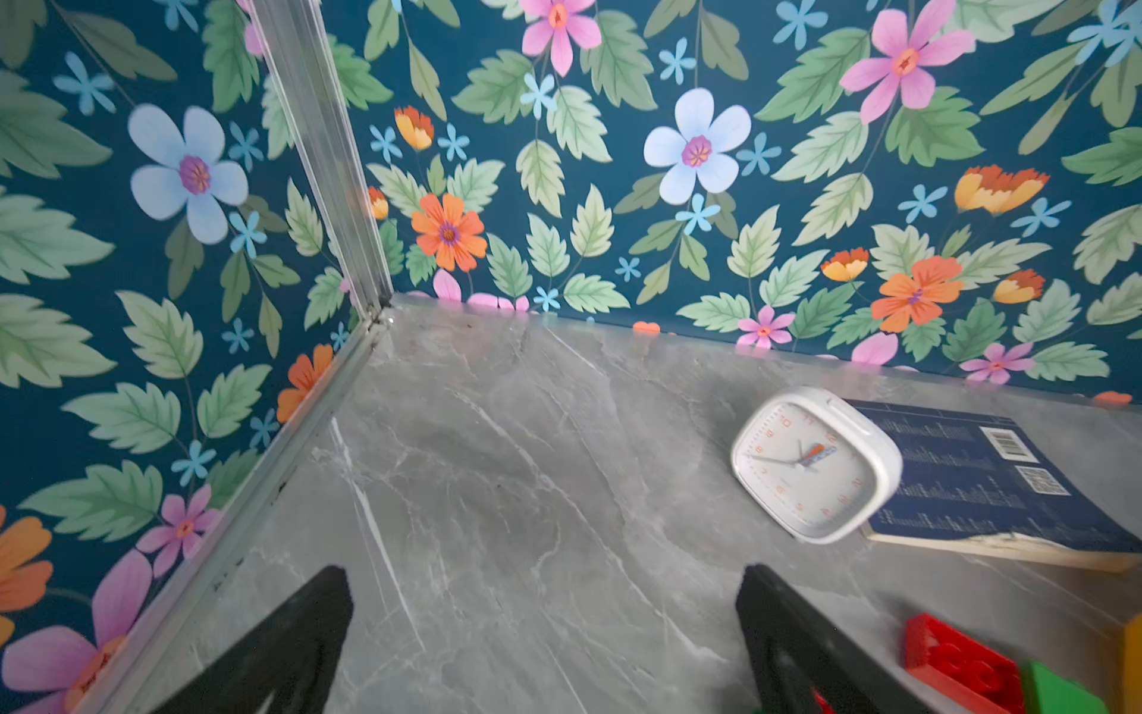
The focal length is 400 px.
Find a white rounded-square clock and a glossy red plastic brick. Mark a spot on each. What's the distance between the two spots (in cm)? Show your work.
White rounded-square clock: pixel (815, 462), depth: about 28.7 cm
Glossy red plastic brick: pixel (965, 670), depth: about 23.9 cm
Difference in the image plane: about 12.1 cm
Depth difference = 28.7 - 23.9 = 4.8 cm
Total distance = sqrt(difference in the image plane^2 + depth difference^2) = sqrt(12.1^2 + 4.8^2) = 13.0 cm
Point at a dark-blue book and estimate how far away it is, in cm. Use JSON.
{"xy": [985, 499], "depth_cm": 32.6}
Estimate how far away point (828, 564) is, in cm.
29.8
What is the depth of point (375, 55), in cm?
36.8
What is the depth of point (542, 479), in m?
0.336
